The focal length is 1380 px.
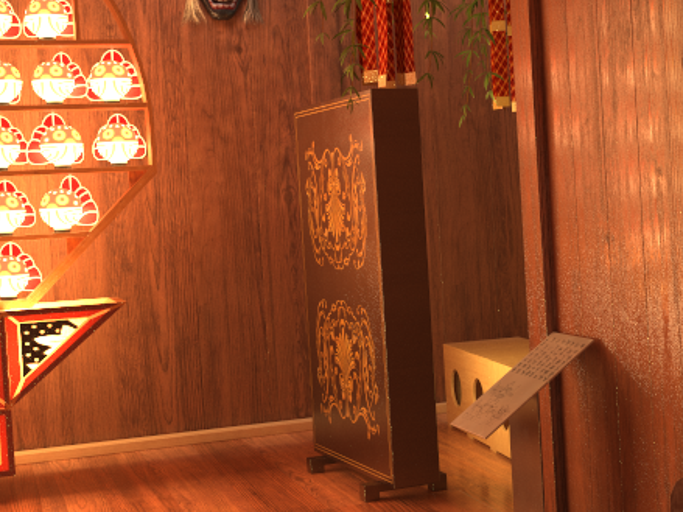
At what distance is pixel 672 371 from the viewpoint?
2844mm

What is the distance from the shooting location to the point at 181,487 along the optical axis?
15.5 ft

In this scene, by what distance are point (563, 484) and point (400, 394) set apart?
2.68ft

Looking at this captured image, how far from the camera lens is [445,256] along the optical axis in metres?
5.93

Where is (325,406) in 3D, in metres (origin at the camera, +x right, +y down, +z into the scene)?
(-0.05, 0.51, 4.76)

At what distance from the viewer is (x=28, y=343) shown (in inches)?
189

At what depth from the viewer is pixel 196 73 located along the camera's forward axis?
18.6 ft

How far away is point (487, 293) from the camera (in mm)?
5984

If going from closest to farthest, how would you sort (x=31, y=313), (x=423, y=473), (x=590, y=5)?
(x=590, y=5) → (x=423, y=473) → (x=31, y=313)

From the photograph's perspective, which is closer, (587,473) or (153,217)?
(587,473)

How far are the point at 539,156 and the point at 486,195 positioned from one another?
255 centimetres

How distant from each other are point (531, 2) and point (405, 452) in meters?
1.47

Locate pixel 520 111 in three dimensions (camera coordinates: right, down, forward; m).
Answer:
(0.46, -0.37, 3.51)

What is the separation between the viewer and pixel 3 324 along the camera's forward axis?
478cm

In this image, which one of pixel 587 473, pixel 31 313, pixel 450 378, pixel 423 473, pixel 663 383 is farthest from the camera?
pixel 450 378

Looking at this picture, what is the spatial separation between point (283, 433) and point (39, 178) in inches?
54.0

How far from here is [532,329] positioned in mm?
3535

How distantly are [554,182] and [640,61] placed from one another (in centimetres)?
57

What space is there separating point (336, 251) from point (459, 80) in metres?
1.66

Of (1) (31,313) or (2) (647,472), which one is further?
(1) (31,313)

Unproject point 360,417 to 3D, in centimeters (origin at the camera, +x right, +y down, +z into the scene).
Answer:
(6, 51, 443)

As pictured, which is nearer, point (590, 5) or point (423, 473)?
point (590, 5)

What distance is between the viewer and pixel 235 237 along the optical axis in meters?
5.71
